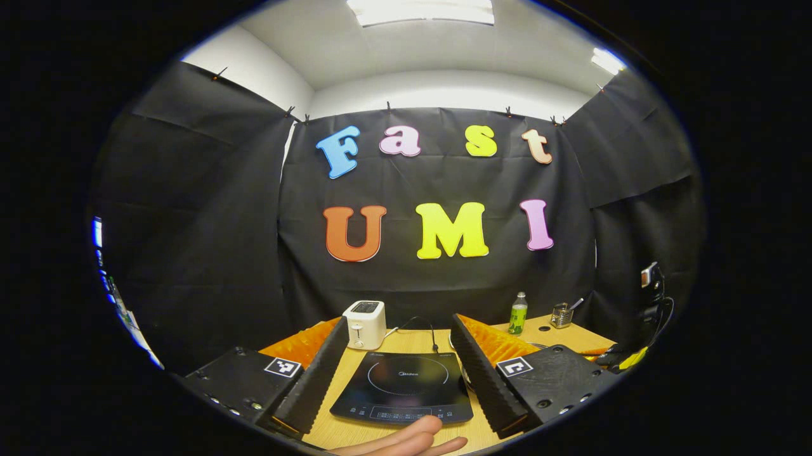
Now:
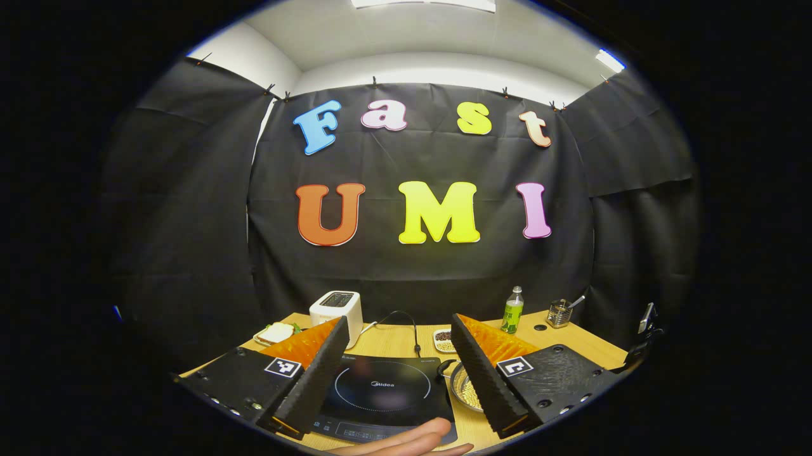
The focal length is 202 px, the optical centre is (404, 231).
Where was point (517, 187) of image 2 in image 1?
[521, 204]
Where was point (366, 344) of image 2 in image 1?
[390, 345]
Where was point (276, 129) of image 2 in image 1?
[300, 152]
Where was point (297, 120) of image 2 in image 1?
[319, 144]
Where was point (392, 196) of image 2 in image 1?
[410, 216]
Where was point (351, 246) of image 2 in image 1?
[374, 262]
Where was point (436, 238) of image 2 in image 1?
[450, 253]
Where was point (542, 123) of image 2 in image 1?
[543, 140]
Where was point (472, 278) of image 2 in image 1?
[483, 288]
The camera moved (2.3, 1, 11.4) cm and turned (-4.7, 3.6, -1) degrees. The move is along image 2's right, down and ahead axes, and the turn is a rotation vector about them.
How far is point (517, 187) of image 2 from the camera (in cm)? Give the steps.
In image 1: (521, 204)
Lens distortion: too large to triangulate
Depth by eye ≈ 81.2 cm
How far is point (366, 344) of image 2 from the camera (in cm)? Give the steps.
In image 1: (390, 345)
Lens distortion: too large to triangulate
Depth by eye ≈ 54.3 cm
